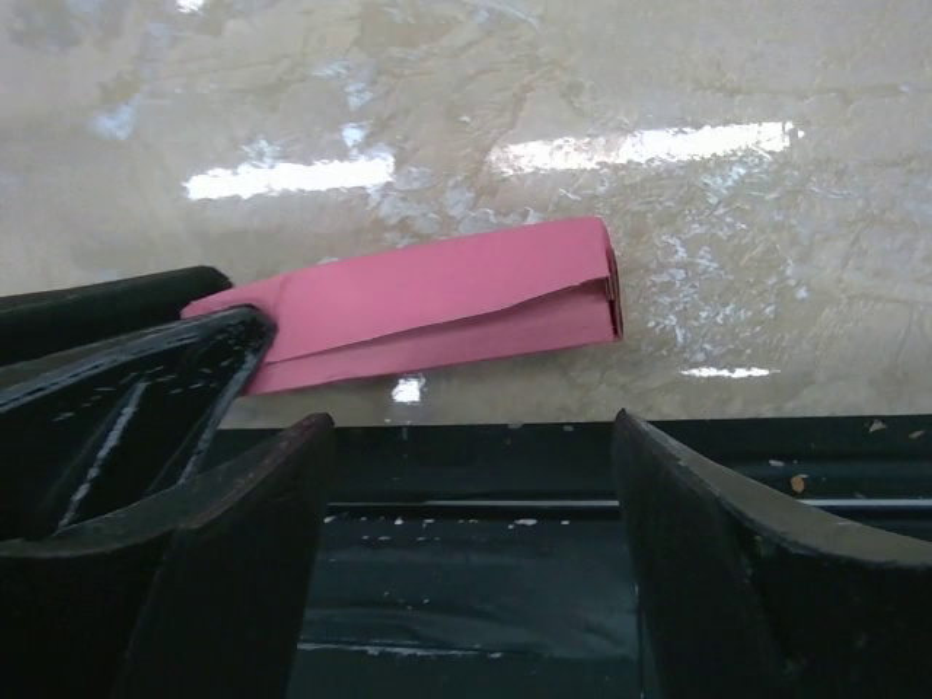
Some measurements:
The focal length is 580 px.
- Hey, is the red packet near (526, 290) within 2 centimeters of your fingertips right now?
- no
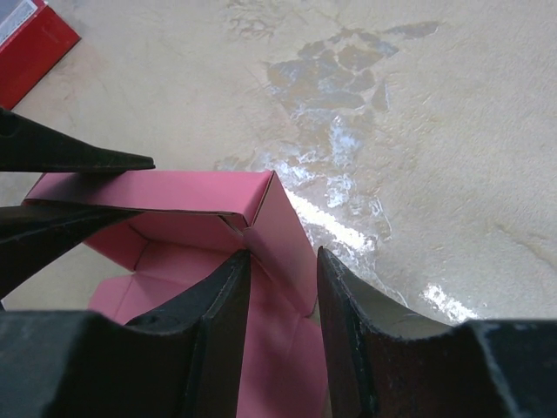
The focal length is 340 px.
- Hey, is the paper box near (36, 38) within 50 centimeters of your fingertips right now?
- yes
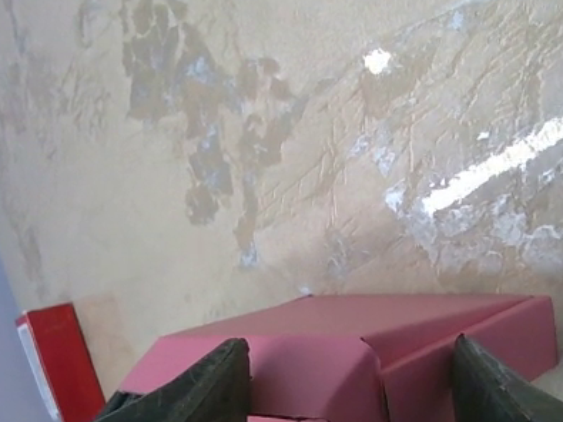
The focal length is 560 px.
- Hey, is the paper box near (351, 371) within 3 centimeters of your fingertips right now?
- yes
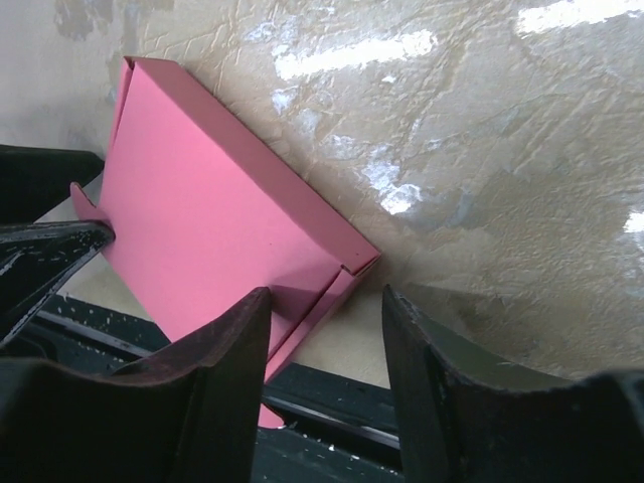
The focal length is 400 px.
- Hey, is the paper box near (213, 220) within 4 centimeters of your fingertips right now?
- no
